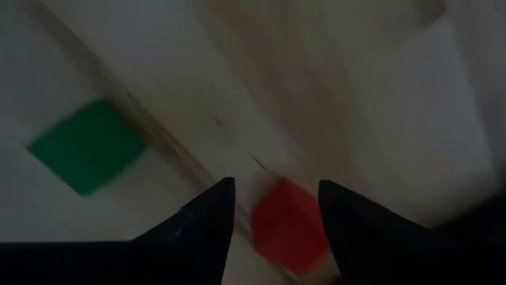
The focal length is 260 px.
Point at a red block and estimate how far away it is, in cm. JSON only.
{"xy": [289, 226], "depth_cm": 12.5}
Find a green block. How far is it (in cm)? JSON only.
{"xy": [84, 146], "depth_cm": 10.7}
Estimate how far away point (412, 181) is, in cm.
14.6
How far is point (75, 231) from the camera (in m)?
0.142
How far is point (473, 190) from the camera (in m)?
0.152
